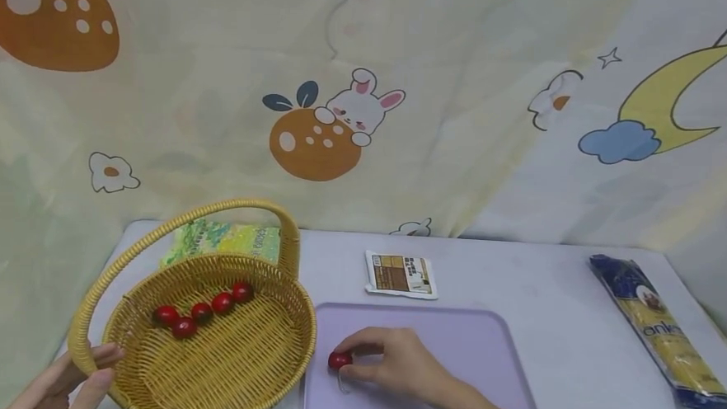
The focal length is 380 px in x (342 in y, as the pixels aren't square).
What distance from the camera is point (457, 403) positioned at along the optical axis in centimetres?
40.0

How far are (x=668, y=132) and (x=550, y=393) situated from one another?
430mm

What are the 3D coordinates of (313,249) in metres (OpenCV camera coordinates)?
(-0.090, 0.089, 0.678)

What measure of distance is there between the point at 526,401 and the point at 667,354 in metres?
0.239

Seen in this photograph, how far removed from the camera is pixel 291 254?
493 millimetres

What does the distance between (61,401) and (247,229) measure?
36.9 cm

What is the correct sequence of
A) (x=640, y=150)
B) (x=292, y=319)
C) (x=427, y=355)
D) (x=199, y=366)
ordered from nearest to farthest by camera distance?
(x=427, y=355) < (x=199, y=366) < (x=292, y=319) < (x=640, y=150)

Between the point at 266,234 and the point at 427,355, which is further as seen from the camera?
the point at 266,234

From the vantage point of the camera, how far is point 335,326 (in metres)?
0.563

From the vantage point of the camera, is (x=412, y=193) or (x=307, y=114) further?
(x=412, y=193)

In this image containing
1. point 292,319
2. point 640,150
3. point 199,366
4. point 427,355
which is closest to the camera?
point 427,355

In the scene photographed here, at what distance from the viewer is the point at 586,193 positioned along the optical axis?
0.673 m

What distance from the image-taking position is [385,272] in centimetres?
64.2

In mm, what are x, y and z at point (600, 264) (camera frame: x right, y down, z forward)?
(406, 116, 701)

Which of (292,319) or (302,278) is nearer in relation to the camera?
(292,319)

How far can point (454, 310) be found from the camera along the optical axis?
61.4 cm

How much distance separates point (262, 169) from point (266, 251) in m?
0.154

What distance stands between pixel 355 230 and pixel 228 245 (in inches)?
9.05

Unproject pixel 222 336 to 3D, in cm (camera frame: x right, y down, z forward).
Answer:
(-19.9, 20.5, 51.4)

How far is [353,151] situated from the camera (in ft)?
1.792

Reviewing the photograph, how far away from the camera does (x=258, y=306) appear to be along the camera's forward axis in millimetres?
560

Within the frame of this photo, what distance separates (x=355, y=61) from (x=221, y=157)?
0.252 m

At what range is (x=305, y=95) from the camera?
49.6 cm
